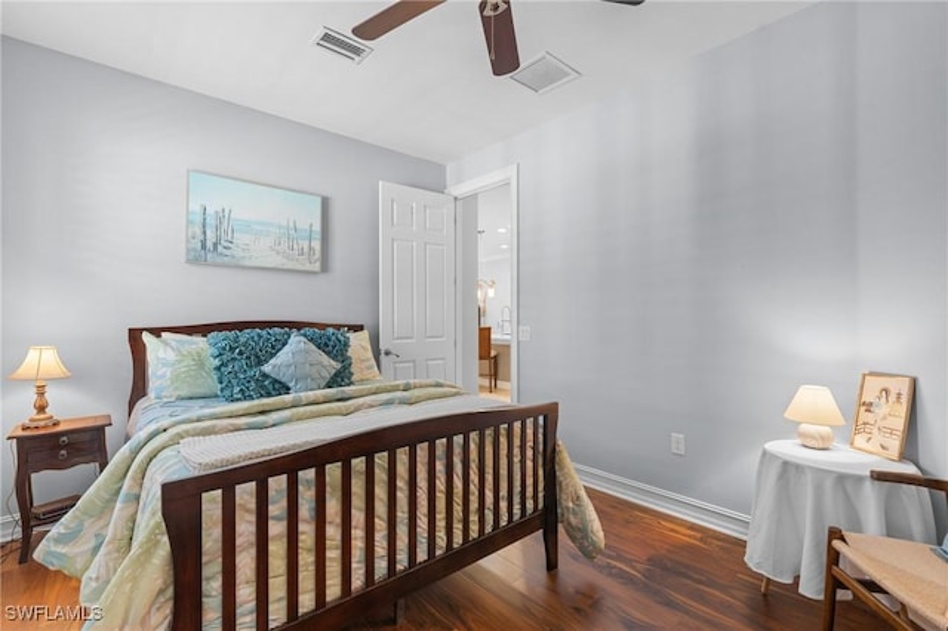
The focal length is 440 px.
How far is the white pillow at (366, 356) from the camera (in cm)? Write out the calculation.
Edge pixels: (358, 331), (367, 381)
Actual size ≈ 36.0 cm
Size in pixels = √((367 − 358)² + (381 − 331)²) = 51 px
Distance from the camera = focal length × actual size / size in pixels = 440 × 36.0 / 51 = 310.6 cm
